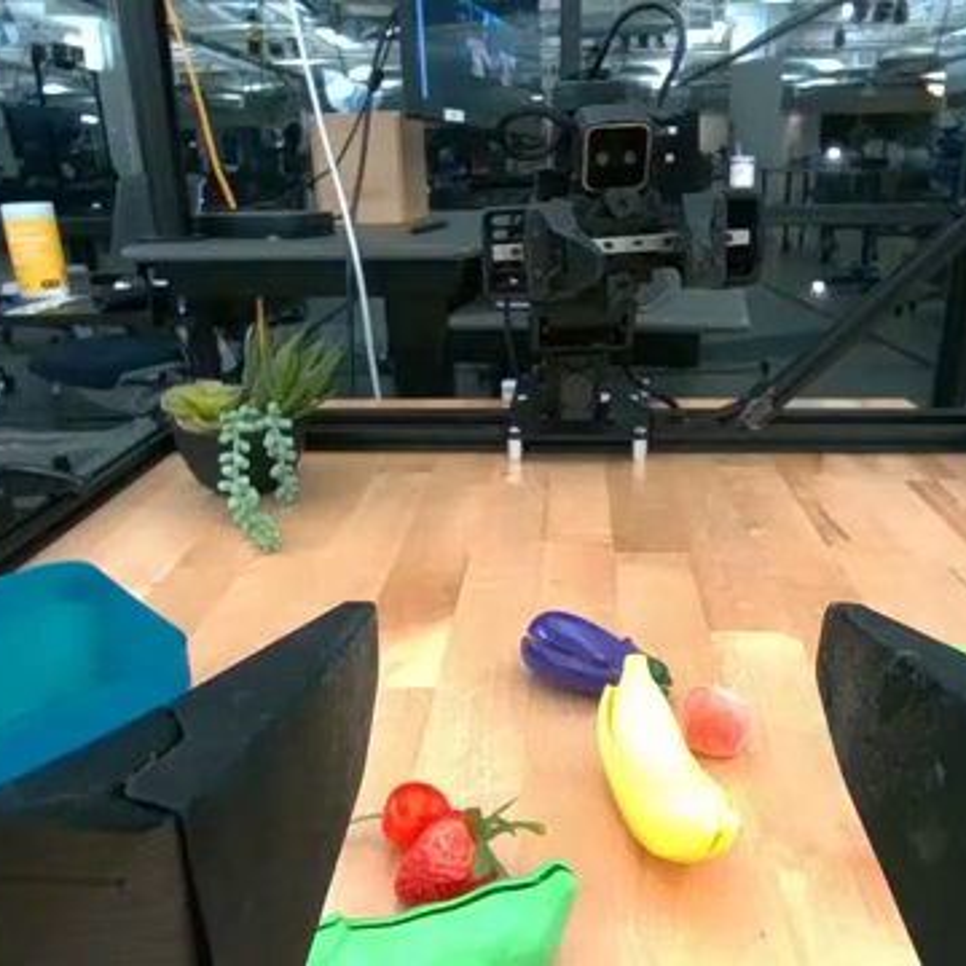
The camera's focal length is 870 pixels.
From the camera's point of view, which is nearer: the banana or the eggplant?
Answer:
the banana
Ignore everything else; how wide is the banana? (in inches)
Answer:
1.2 inches
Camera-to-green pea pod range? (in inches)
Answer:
10.0 inches
